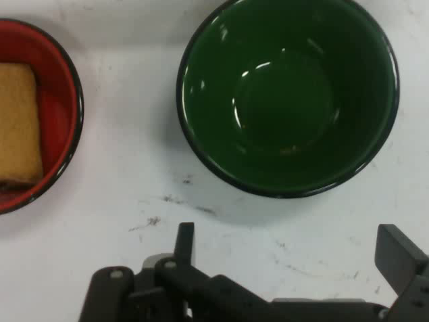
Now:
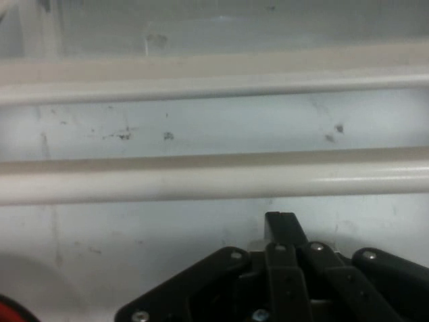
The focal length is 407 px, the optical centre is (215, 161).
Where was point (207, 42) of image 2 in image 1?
out of view
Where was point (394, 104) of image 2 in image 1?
out of view
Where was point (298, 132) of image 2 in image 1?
out of view
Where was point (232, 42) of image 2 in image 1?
out of view
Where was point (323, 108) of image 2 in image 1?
out of view
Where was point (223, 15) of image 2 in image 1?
out of view
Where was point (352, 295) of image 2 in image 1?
on the gripper
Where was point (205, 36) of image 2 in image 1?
out of view
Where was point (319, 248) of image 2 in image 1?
on the gripper
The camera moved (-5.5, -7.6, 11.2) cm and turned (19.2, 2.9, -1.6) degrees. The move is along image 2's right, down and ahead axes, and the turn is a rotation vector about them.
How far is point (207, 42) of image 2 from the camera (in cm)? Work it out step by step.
Match in image 1: out of view, so can't triangulate
Estimated depth ≈ 34.6 cm
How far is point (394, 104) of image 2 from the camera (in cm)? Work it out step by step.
Match in image 1: out of view, so can't triangulate
Estimated depth ≈ 30.5 cm
